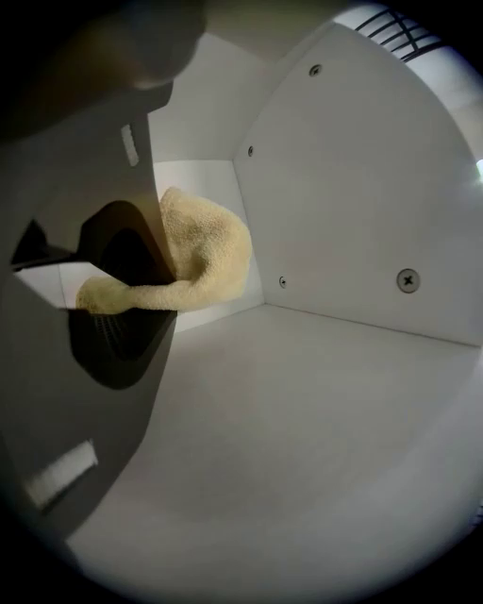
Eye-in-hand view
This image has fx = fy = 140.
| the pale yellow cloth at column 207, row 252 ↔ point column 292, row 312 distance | 11.6 cm |
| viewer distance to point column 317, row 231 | 10.7 cm |
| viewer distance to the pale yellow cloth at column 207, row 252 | 8.5 cm |
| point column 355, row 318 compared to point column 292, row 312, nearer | Point column 355, row 318 |
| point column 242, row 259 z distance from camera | 9.4 cm |
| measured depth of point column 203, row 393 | 6.9 cm |
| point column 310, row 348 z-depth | 8.7 cm |
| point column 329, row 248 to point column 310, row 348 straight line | 7.9 cm |
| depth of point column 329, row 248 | 10.2 cm |
